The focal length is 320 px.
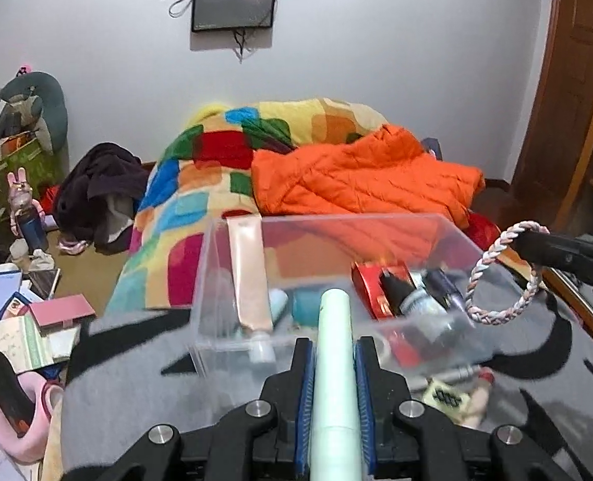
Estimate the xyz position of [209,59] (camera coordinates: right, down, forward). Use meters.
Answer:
(-0.474, -0.940, 1.430)

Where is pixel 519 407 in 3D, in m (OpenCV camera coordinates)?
(0.183, 0.139, 0.192)

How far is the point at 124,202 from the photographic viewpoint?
834 mm

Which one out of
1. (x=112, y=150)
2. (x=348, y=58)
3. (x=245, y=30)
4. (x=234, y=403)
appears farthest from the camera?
(x=348, y=58)

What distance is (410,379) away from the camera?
0.223 m

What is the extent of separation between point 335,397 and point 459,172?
64.6 centimetres

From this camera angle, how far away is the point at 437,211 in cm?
55.1

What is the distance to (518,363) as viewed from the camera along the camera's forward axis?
237mm

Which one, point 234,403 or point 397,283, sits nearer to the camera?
point 234,403

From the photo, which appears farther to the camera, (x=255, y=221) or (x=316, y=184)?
(x=316, y=184)

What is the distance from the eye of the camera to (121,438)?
0.568ft

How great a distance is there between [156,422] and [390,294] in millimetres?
234

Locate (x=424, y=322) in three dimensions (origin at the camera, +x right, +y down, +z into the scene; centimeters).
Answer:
(8.4, 5.4, 19.3)

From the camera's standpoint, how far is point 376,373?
93 millimetres

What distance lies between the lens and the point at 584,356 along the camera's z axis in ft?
0.747

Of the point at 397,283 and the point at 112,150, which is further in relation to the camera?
the point at 112,150

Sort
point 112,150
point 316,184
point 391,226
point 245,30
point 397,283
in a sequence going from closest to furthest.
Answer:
point 397,283, point 391,226, point 316,184, point 112,150, point 245,30

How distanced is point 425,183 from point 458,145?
5.675 ft

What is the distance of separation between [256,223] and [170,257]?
0.252m

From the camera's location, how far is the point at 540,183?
1.815 metres

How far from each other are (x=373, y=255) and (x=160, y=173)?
638 millimetres

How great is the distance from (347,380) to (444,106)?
7.054ft

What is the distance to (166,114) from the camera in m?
1.548
